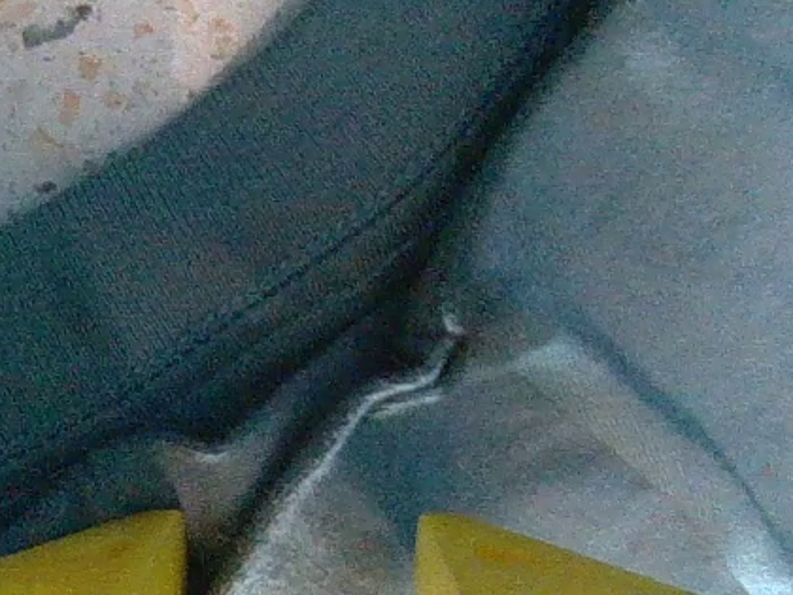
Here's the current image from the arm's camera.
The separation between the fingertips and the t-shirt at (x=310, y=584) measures 6 mm.
